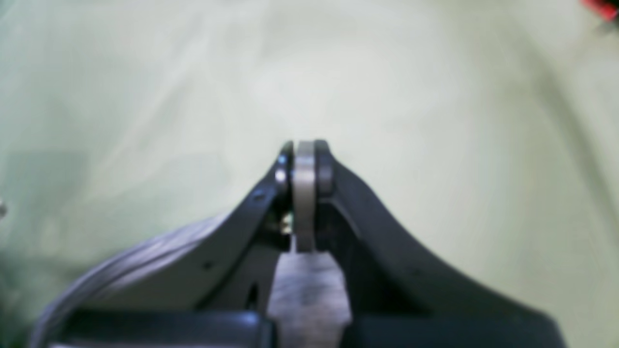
Farther one, the spot at pixel x=81, y=104 or the spot at pixel x=330, y=24?
Options: the spot at pixel x=81, y=104 | the spot at pixel x=330, y=24
the spot at pixel x=330, y=24

What is the Euclidean distance between the spot at pixel x=580, y=110 and the spot at pixel x=316, y=201?
Options: 42 inches | 11 inches | 22 inches | 6 inches
11 inches

How distant is the spot at pixel x=324, y=166 from the spot at pixel x=330, y=24?
Options: 4 inches | 8 inches
8 inches

depth check: the spot at pixel x=316, y=201 beyond the spot at pixel x=349, y=45?
Options: No | Yes
No

From where this photo was taken, how far away is the spot at pixel x=324, y=166?
Options: 6 inches | 4 inches | 9 inches | 2 inches
4 inches

